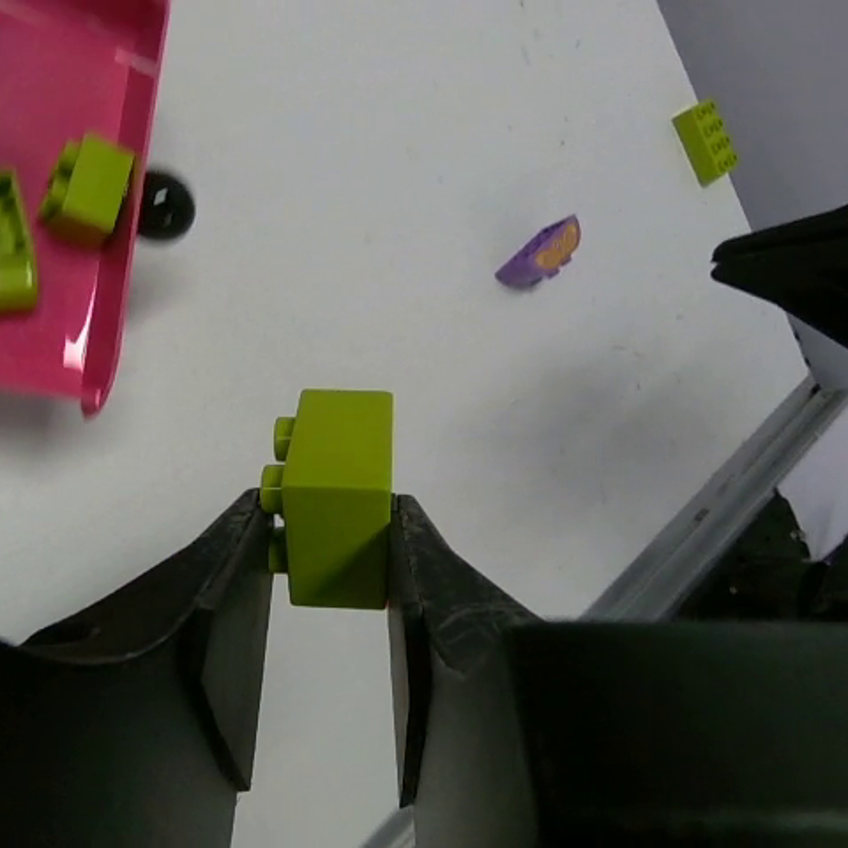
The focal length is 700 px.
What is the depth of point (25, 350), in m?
0.261
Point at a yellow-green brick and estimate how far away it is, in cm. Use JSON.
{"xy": [343, 463], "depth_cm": 13.2}
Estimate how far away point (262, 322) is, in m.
0.393
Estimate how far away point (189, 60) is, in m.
0.386
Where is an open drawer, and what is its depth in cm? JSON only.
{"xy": [34, 98], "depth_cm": 27.4}
